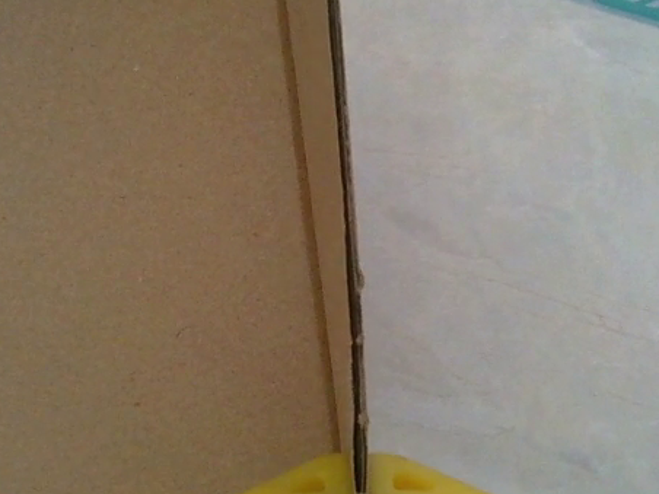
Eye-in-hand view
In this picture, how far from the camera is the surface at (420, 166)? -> Estimated at 28.3 cm.
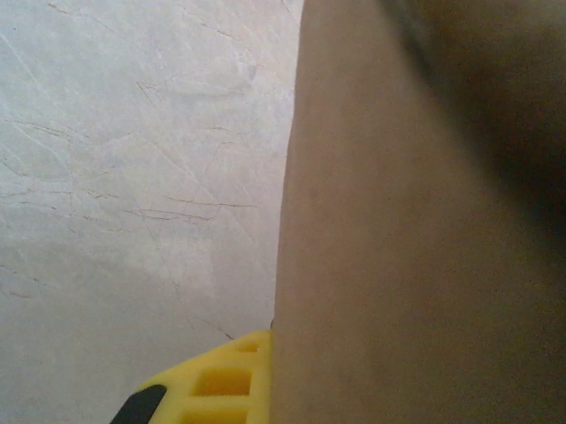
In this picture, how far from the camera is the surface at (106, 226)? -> Estimated at 11.6 cm.
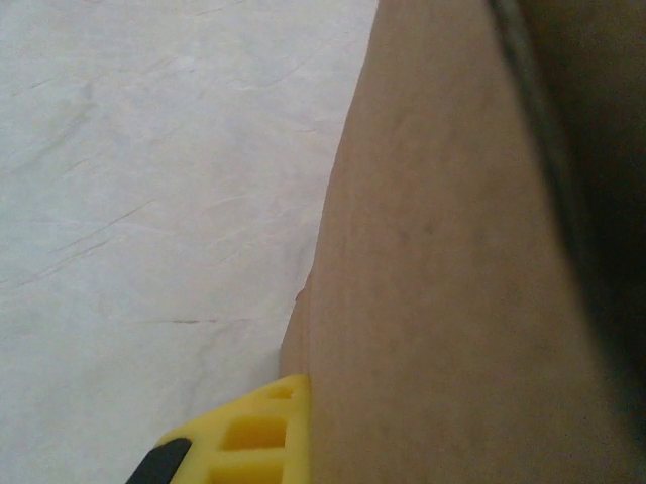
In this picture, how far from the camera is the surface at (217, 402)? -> Estimated at 15.6 cm.
